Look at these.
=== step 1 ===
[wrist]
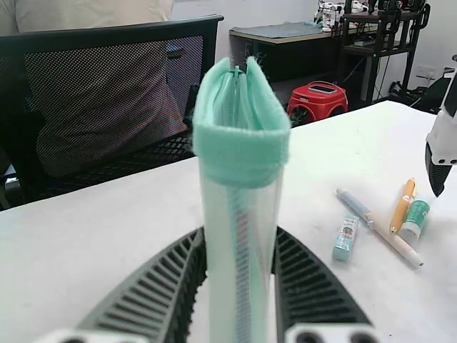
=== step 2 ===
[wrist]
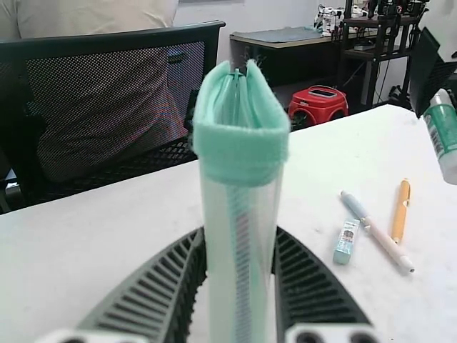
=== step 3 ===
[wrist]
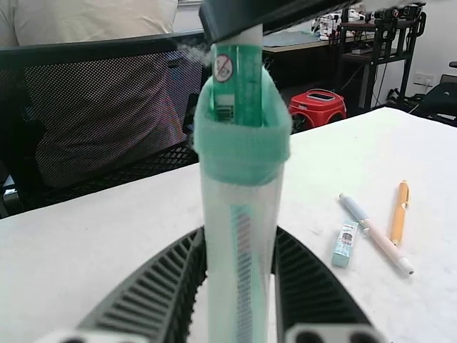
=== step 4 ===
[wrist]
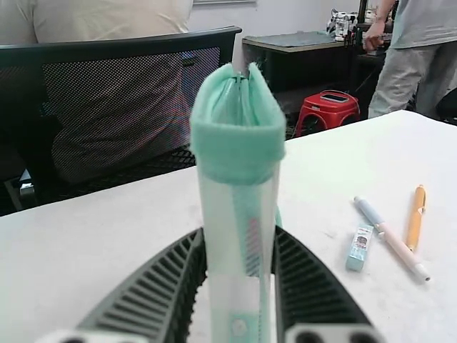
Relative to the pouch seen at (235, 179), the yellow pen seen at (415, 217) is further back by 28.1 cm.
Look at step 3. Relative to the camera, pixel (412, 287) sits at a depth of 30.0 cm.
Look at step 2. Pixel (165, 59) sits 71.7 cm from the camera.
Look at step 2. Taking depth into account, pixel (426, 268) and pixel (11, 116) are 72.4 cm apart.
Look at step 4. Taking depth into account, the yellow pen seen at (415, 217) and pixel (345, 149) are 21.4 cm apart.
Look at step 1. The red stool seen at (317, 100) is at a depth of 231.5 cm.
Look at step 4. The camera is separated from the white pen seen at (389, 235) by 35.9 cm.
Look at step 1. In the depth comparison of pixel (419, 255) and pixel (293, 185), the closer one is pixel (419, 255).
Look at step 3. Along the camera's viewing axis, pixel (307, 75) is 284.7 cm out.
